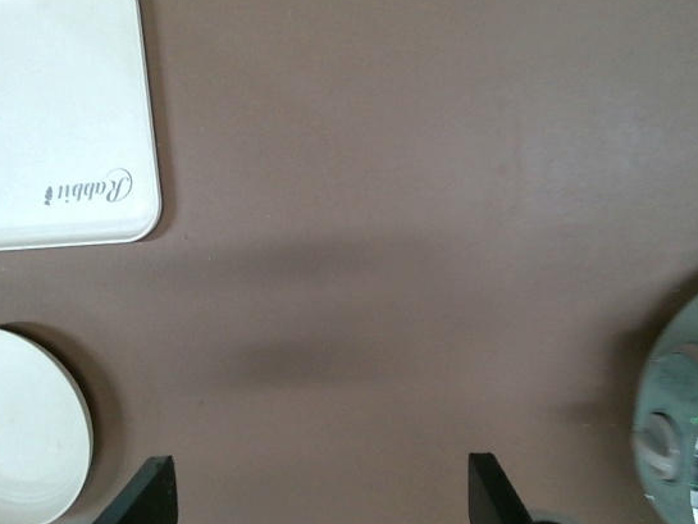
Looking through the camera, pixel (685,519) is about 279 mm away.
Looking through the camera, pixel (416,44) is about 373 mm away.
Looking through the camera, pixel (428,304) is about 392 mm away.
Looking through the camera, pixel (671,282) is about 358 mm away.
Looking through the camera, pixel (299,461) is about 427 mm away.
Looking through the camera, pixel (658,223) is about 356 mm away.
